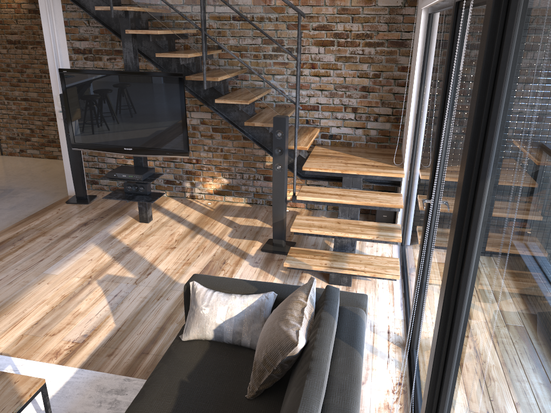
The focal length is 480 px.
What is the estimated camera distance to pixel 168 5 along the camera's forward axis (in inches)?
153

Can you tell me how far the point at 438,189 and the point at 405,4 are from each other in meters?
2.61

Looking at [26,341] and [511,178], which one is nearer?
[511,178]

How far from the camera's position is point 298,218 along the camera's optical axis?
4.09 m

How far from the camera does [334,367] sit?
1983 mm

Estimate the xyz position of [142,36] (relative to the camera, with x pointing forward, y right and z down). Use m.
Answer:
(4.55, -1.27, -1.69)

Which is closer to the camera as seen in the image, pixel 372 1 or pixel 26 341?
pixel 26 341

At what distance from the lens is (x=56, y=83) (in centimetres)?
543

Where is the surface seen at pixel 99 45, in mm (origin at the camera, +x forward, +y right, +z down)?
(5157, -1899, -1821)

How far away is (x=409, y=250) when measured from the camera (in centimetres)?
368

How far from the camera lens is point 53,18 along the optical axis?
5141mm

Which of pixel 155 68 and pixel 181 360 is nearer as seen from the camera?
pixel 181 360

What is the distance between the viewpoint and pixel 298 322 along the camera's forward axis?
2.09 metres

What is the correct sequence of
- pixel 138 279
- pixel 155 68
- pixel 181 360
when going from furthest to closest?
pixel 155 68
pixel 138 279
pixel 181 360

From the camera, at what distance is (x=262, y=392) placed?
214cm

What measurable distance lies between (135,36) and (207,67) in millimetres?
897

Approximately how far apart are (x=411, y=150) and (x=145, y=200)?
2475mm

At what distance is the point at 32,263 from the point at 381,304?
9.51 ft

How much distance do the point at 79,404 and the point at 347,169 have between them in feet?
8.98

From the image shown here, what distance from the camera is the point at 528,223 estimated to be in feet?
3.47

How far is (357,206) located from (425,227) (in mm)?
1355

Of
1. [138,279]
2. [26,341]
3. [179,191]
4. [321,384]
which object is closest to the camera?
[321,384]

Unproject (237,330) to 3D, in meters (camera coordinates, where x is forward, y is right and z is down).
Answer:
(2.39, -0.19, 0.58)
